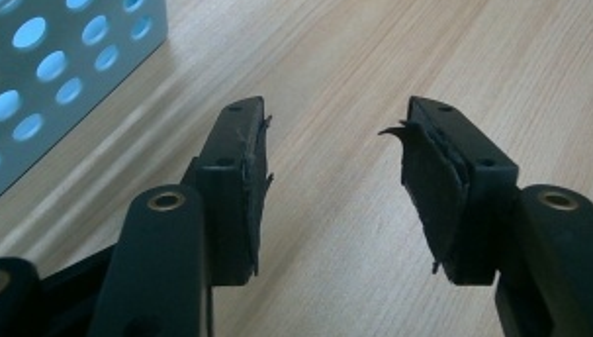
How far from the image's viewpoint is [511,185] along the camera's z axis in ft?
0.249

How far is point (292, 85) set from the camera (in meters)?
0.164

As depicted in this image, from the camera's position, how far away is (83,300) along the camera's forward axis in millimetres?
70

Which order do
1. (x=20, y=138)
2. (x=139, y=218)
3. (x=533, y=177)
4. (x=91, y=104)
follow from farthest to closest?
(x=533, y=177)
(x=91, y=104)
(x=20, y=138)
(x=139, y=218)

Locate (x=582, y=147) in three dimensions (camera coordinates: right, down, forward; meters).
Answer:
(0.124, -0.009, 0.179)

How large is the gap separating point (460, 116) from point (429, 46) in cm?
9.8

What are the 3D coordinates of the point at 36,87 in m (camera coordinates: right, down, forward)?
(-0.068, -0.022, 0.112)

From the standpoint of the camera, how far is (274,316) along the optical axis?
0.460 feet

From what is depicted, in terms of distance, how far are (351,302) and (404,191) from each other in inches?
1.77

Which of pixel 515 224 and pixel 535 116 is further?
pixel 535 116

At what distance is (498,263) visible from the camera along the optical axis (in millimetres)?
82

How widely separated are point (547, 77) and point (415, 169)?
0.128 metres

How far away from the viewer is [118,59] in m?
0.137

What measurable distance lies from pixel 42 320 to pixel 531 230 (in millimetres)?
76

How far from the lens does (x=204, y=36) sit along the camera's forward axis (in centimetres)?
16.3

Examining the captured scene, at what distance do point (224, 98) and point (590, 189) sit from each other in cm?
15.5

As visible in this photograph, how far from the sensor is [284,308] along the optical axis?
0.463ft

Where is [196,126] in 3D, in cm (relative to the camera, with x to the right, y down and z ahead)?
(-3.6, -1.5, 15.3)

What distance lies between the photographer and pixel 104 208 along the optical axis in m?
0.140

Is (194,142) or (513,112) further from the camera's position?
(513,112)

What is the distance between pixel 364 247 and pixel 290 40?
0.282 feet

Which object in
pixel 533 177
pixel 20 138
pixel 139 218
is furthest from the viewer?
pixel 533 177

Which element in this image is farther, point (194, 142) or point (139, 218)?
point (194, 142)
